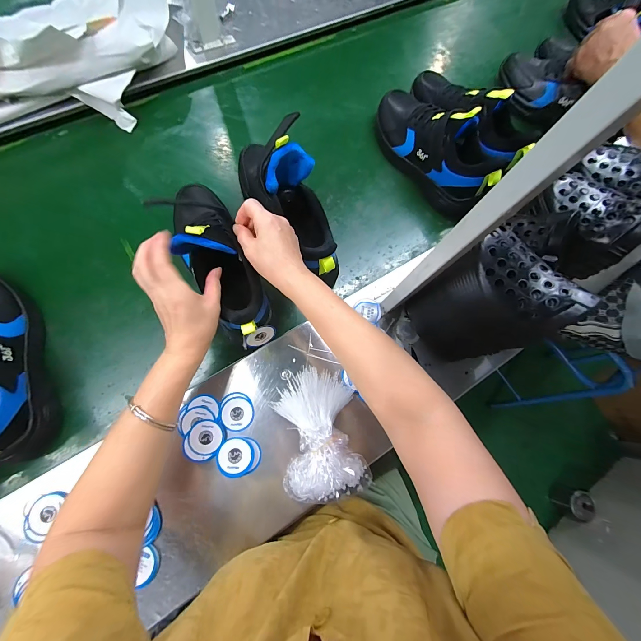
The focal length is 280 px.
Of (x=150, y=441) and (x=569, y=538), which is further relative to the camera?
(x=569, y=538)

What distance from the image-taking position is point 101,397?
0.437 meters

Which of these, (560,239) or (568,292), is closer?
(568,292)

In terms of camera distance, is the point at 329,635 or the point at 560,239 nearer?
the point at 329,635

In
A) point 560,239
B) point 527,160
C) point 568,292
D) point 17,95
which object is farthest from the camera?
point 17,95

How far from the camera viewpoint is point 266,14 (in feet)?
2.032

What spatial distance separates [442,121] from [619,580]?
163.4 cm

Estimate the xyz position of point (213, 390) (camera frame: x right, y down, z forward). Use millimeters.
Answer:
(-170, 111, 443)

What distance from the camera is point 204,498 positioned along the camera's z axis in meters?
0.441

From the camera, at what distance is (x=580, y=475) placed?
4.111ft

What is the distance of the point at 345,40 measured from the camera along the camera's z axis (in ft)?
2.114

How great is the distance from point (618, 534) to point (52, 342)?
6.120 ft

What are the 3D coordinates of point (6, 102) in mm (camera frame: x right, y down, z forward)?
(-546, -378, 484)

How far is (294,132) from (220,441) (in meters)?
0.612

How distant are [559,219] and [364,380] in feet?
1.025

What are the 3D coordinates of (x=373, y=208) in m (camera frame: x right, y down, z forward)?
(0.107, -0.227, 0.564)

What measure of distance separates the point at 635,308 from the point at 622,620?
117.8 cm

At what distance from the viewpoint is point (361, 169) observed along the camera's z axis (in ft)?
1.910

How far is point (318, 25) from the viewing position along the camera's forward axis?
2.118 ft

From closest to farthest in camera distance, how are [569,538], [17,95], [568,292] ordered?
1. [568,292]
2. [17,95]
3. [569,538]

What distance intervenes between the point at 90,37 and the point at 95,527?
2.394ft

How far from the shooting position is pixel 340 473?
0.375m

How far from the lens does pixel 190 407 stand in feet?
1.347
